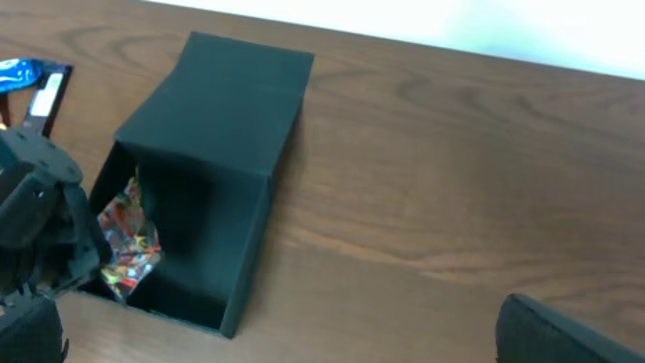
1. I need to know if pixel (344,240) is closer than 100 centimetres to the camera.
Yes
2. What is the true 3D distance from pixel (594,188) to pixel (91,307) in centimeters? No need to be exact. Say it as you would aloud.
Sixty-five centimetres
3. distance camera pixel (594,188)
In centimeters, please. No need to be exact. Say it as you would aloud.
Sixty-two centimetres
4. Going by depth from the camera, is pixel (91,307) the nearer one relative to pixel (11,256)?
No
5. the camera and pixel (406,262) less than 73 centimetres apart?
Yes
